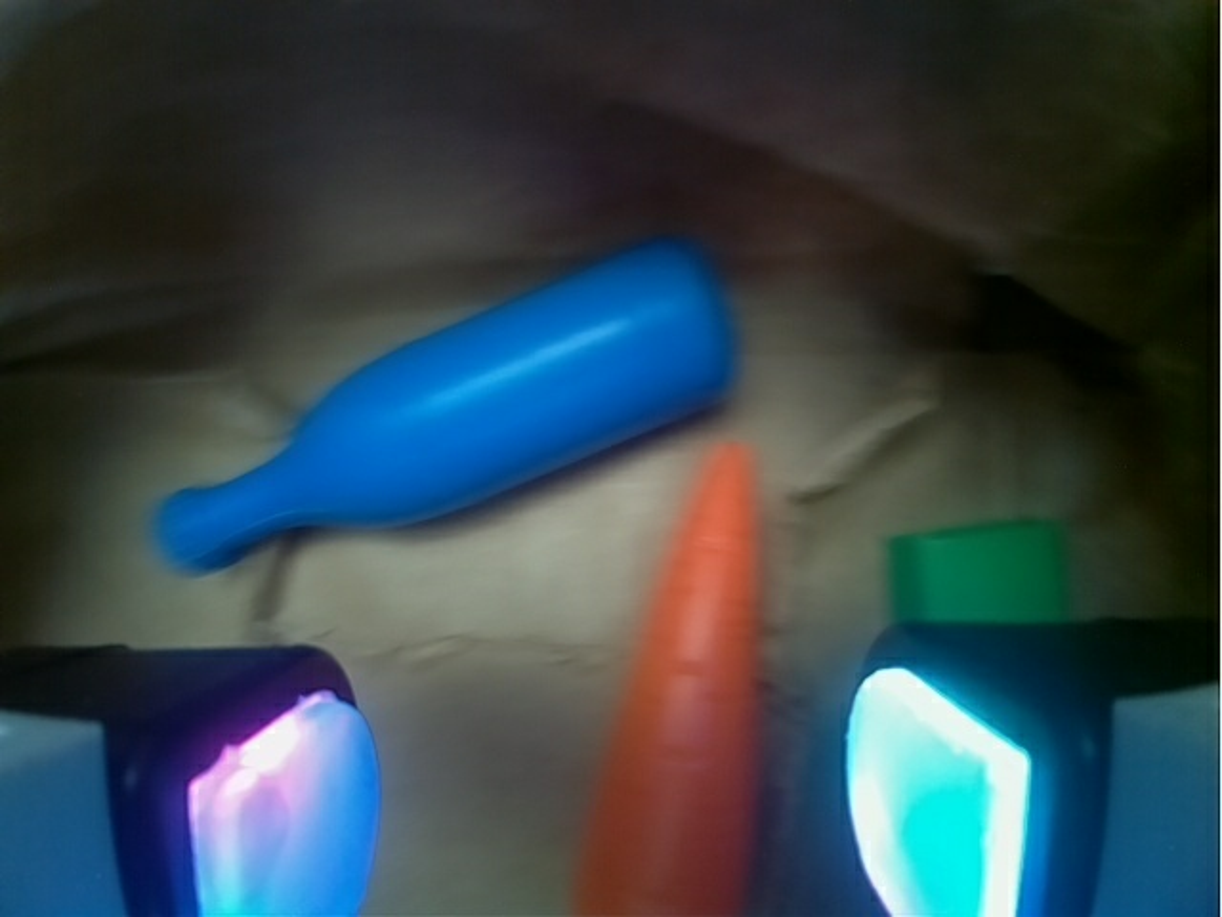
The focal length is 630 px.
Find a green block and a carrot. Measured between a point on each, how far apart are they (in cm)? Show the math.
Green block: at (980, 570), depth ≈ 11.3 cm
Carrot: at (688, 707), depth ≈ 10.6 cm
Difference across the image ≈ 6.0 cm
Depth difference = 11.3 - 10.6 = 0.7 cm
Total distance = √(difference across the image² + depth difference²) = √(6.0² + 0.7²) = 6.0 cm
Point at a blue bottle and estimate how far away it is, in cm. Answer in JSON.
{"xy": [478, 411], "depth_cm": 10.8}
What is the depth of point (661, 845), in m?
0.099
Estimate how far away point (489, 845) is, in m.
0.124
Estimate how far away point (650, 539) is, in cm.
12.9
